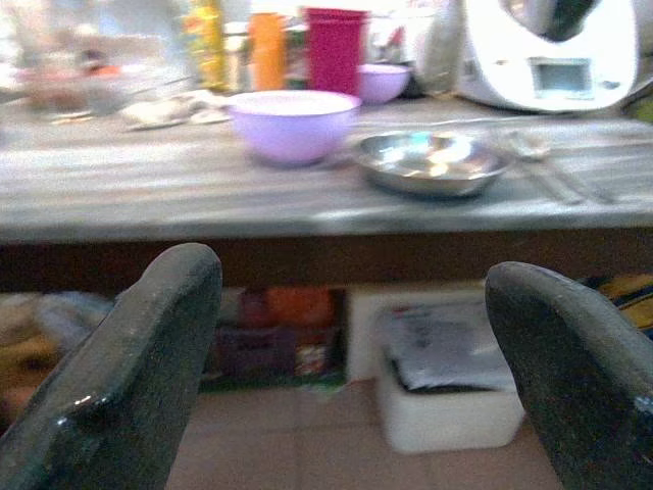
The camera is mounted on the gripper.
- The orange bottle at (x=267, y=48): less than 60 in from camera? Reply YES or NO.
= YES
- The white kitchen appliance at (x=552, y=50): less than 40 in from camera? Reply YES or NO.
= YES
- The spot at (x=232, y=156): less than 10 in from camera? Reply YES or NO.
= NO
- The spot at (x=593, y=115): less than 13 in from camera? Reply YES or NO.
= NO
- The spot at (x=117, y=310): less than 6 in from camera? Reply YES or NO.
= YES
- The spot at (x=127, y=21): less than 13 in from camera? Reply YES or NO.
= NO
